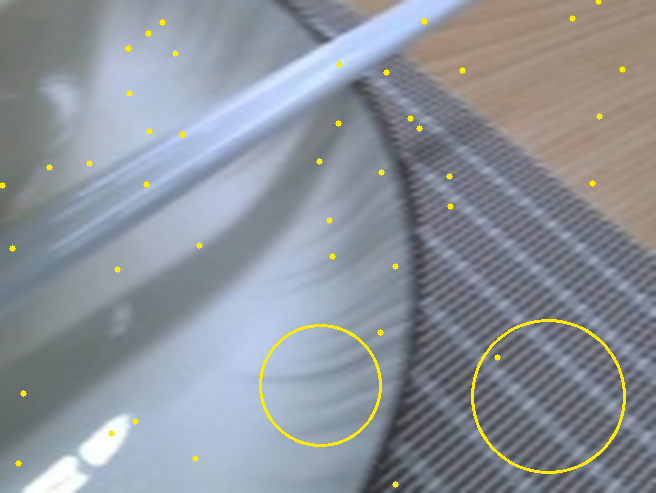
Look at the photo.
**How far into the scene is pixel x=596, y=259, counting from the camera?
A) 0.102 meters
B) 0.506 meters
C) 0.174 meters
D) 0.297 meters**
C)

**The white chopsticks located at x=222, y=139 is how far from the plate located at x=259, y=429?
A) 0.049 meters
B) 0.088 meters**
A)

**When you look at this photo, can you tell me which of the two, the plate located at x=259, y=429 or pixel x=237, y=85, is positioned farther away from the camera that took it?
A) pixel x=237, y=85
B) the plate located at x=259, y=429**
A)

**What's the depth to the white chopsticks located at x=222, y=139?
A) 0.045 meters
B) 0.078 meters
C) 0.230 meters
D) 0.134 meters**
D)

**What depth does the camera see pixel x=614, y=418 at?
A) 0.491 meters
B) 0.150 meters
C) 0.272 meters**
B)

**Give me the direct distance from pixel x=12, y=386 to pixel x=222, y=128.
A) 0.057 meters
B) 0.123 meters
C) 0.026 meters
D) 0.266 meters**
A)

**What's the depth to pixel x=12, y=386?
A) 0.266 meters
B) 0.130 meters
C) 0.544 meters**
B)

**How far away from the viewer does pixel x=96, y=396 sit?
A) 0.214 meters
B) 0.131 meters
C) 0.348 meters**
B)

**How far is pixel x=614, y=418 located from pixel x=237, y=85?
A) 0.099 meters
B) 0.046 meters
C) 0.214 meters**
A)

